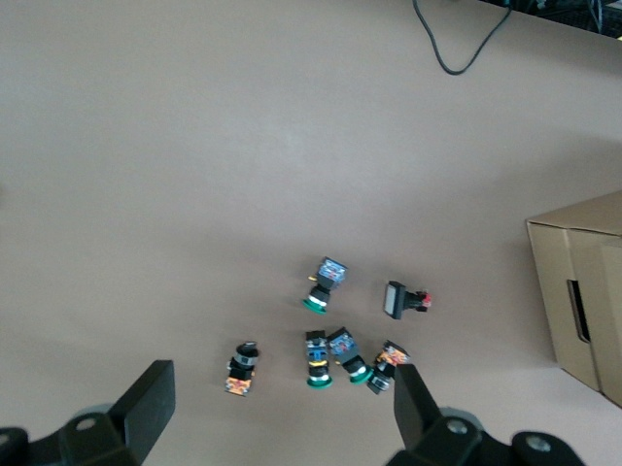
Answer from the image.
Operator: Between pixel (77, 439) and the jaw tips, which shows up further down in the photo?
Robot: pixel (77, 439)
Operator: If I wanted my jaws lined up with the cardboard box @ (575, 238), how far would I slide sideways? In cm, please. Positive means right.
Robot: 33.4
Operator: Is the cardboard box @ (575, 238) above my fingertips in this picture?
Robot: yes
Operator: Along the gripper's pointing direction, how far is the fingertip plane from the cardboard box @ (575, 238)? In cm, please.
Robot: 29.3
